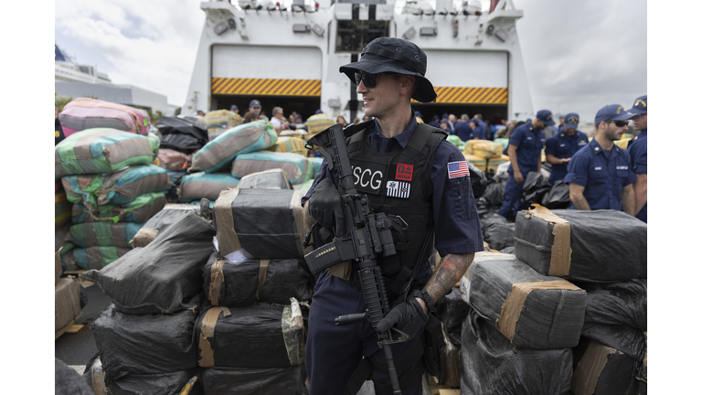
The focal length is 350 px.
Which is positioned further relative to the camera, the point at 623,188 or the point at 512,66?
the point at 512,66

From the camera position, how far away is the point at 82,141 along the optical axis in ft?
10.6

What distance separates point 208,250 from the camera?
6.89 ft

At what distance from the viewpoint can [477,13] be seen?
30.9 feet

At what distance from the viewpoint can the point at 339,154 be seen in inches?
52.8

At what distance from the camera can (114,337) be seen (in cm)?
176

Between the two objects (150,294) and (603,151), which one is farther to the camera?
(603,151)

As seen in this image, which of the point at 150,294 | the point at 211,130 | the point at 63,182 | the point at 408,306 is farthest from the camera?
the point at 211,130

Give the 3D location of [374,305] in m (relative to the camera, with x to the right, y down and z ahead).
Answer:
(0.08, 0.36, 1.19)

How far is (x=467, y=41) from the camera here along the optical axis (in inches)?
372

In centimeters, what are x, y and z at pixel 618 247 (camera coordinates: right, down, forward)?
(125, 23, 166)

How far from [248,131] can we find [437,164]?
105 inches

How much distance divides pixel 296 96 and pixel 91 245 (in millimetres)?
7347

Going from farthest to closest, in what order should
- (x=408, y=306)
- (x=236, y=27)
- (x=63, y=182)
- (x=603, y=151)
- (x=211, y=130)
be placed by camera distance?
(x=236, y=27) → (x=211, y=130) → (x=63, y=182) → (x=603, y=151) → (x=408, y=306)

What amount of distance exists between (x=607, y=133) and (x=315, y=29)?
828 centimetres

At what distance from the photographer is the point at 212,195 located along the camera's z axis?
357cm

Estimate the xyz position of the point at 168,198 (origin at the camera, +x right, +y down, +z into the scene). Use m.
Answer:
(-2.20, 0.02, 4.28)

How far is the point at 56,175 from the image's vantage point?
11.1 feet

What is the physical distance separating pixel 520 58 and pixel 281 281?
995 centimetres

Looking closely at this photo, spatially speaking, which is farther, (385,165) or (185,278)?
(185,278)

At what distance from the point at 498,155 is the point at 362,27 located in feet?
19.8

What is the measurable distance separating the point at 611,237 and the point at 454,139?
5254 mm

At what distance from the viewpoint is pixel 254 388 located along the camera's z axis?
1.87m
